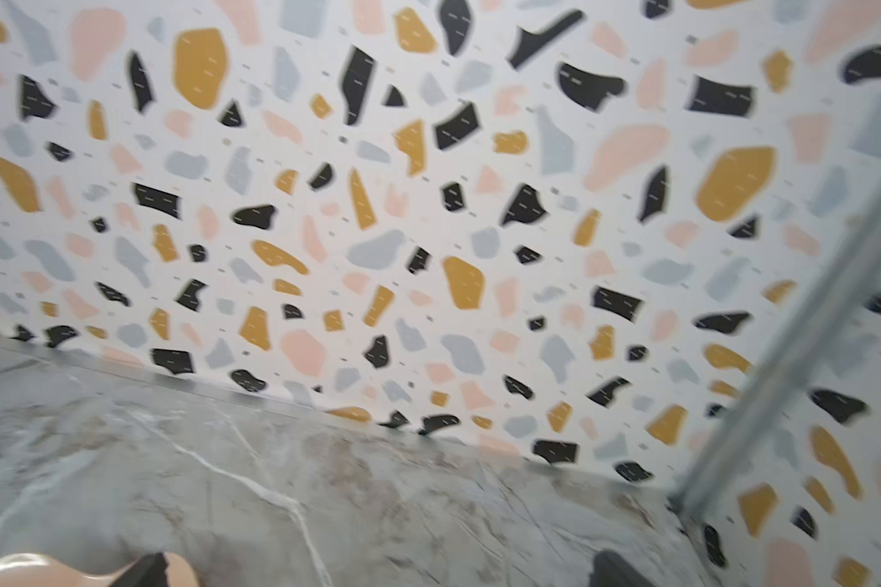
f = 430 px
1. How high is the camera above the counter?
The lens's height over the counter is 35.4cm.
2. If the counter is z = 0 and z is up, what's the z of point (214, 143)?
Measured up from the counter, point (214, 143) is at 26.3cm.
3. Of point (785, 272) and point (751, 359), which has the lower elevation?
Of point (785, 272) and point (751, 359), point (751, 359) is lower.
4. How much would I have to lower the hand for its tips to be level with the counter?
To bring its tips level with the counter, the hand must descend 26.4cm.
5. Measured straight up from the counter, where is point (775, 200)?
Measured up from the counter, point (775, 200) is at 31.7cm.
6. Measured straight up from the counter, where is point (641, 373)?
Relative to the counter, the height of point (641, 373) is 12.7cm.
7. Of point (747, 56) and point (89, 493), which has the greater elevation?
The one that's higher is point (747, 56).
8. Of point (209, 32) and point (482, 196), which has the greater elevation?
The one that's higher is point (209, 32).
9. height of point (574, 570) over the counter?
Measured up from the counter, point (574, 570) is at 0.0cm.
